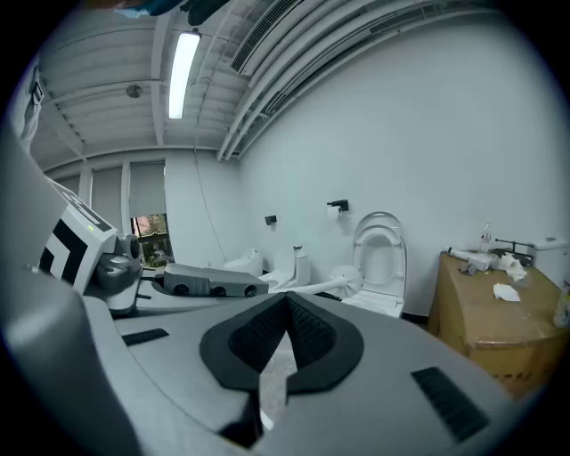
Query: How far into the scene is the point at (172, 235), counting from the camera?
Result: 198 centimeters
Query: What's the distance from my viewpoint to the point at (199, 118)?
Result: 160 centimeters
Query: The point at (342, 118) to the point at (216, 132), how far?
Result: 221 centimeters
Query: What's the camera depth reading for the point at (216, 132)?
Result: 202 centimeters
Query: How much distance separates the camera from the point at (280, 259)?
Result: 149 centimeters
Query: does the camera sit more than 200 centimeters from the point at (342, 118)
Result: no
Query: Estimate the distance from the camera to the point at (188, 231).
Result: 217 centimeters
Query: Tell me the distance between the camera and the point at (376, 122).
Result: 81 centimeters
